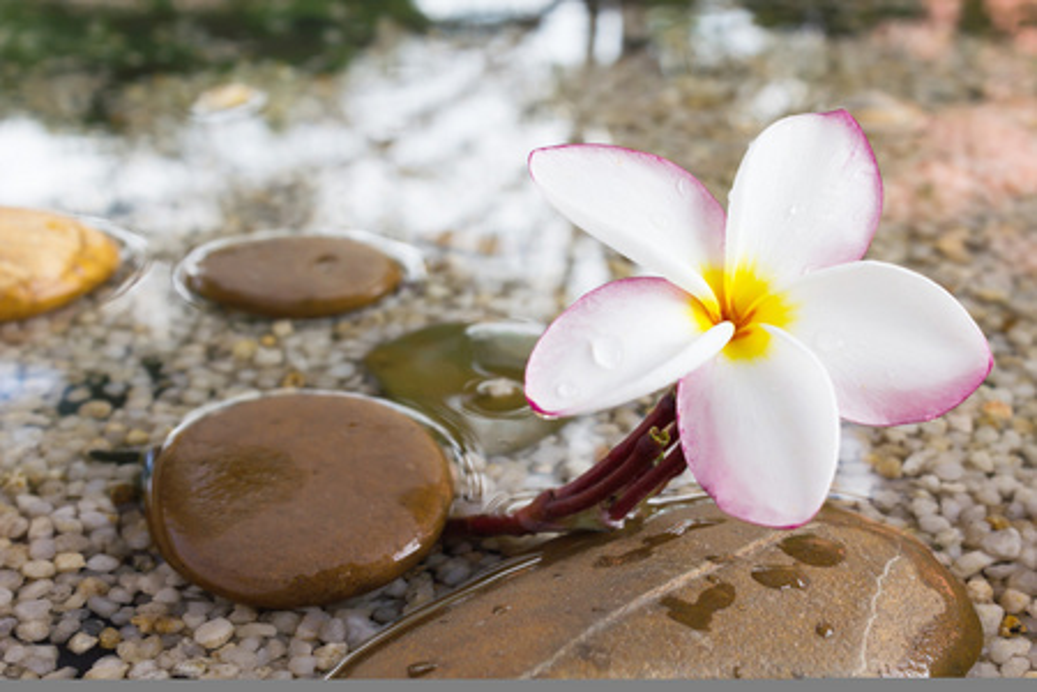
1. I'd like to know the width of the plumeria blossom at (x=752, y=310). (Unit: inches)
2.8
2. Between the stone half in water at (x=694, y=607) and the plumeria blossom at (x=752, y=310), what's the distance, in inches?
2.1
